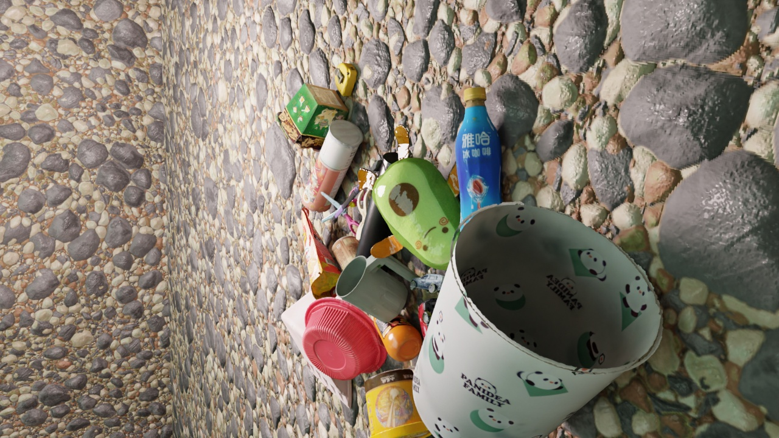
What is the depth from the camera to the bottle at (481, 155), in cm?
78.5
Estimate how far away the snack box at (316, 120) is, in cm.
116.9
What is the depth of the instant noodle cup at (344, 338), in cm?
111.7
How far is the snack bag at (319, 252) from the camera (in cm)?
119.7
